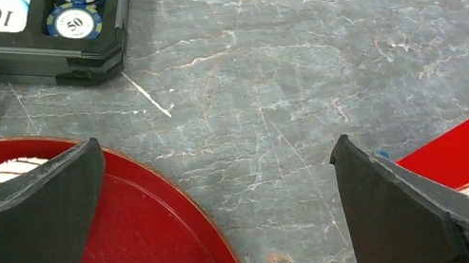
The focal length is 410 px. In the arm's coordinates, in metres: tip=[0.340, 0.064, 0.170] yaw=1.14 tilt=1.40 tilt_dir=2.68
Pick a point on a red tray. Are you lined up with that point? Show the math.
Red tray: at (158, 250)
Spot straight below the gripper: (184, 234)
Offset right in the image: about -0.016 m
Offset up in the image: about -0.011 m
Image right, in the arm's axes = (cos(yaw), sin(yaw)) = (cos(1.14), sin(1.14)) = (0.418, 0.909)
Image up, in the arm's axes = (-sin(yaw), cos(yaw)) = (-0.909, 0.418)
Move = offset right * image right + offset up * image up = -0.016 * (0.418, 0.909) + (-0.011) * (-0.909, 0.418) = (0.003, -0.019) m
Goal = tip + move = (0.340, 0.064) + (0.003, -0.019) = (0.343, 0.045) m
Length of the move = sqrt(0.003^2 + (-0.019)^2) = 0.019 m
Lined up (within 0.02 m)? 0.019 < 0.02, so yes
